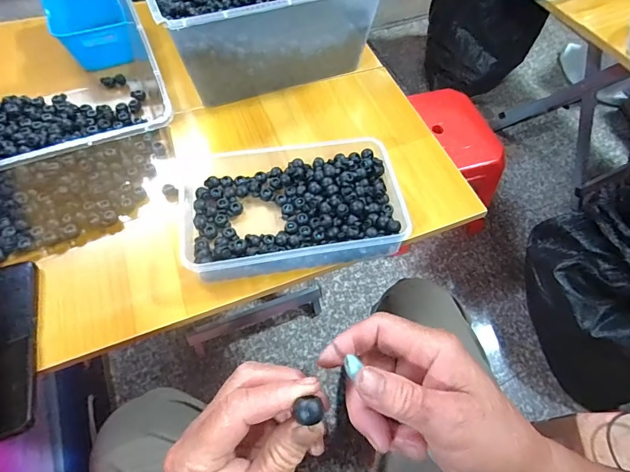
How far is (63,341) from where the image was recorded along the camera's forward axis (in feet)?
1.315

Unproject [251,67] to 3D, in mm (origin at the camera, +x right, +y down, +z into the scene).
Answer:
(-84, -228, 527)

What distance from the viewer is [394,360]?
0.246 m

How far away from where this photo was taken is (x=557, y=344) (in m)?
0.827

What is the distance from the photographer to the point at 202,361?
0.869 metres

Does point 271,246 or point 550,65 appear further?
point 550,65

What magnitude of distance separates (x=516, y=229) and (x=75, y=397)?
3.389 feet

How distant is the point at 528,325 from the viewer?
2.987ft

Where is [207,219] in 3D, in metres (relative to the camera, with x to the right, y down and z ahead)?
(-0.120, -0.020, 0.454)

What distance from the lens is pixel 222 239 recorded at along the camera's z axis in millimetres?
441

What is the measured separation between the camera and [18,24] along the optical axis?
2.077ft

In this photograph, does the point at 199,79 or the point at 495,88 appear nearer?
the point at 199,79

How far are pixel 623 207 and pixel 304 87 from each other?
2.644ft

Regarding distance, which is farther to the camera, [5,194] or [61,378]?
[61,378]

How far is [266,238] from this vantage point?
0.444 metres

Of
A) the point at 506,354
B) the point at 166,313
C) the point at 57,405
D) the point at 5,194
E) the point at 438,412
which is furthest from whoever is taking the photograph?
the point at 506,354

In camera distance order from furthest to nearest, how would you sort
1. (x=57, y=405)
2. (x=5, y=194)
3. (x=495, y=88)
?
(x=495, y=88)
(x=57, y=405)
(x=5, y=194)

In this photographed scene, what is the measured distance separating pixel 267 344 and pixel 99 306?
1.703 ft

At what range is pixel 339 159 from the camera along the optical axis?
1.551 ft

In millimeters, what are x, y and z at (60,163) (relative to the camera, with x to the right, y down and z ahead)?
(-289, -85, 467)

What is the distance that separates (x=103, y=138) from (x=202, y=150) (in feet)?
0.619

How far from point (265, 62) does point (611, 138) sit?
4.098 ft

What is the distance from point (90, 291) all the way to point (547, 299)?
0.823 meters
